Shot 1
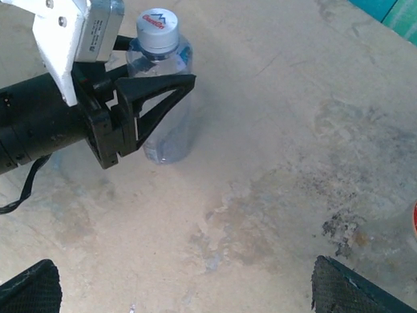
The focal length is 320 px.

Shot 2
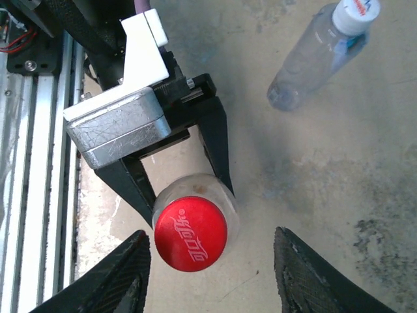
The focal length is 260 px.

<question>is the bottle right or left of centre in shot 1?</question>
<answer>Right.</answer>
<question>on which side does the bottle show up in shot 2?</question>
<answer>Right.</answer>
